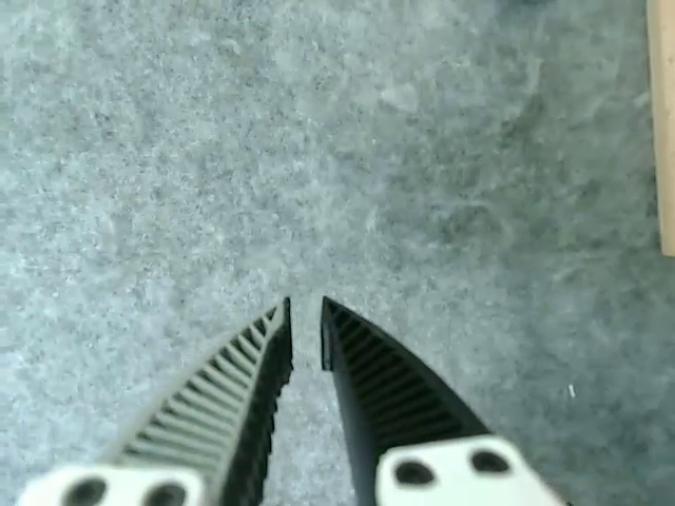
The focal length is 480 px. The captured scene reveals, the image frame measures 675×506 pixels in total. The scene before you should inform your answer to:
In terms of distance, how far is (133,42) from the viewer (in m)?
0.177

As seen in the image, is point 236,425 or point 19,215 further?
point 19,215

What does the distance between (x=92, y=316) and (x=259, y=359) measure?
12.2 cm

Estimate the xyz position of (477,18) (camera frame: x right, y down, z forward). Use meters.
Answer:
(0.050, -0.076, 0.160)

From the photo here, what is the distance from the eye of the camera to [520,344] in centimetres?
17.6

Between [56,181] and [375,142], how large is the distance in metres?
0.125

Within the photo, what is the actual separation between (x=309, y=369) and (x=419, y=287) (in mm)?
53

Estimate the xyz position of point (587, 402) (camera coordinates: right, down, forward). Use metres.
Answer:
(0.096, 0.057, 0.177)

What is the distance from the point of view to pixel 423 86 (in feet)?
0.545

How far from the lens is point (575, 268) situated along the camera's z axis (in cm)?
16.9

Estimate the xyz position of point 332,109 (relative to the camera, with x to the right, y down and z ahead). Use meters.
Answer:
(0.002, -0.050, 0.172)

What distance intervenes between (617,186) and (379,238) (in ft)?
0.269

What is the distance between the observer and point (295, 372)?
0.616 ft

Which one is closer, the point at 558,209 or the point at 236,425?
the point at 236,425

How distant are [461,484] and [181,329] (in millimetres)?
143

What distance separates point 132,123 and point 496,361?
162 millimetres

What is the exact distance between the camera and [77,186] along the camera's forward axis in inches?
7.38

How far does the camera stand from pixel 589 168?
0.535 ft

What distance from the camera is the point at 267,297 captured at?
184mm

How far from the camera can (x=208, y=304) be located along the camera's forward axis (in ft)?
0.613
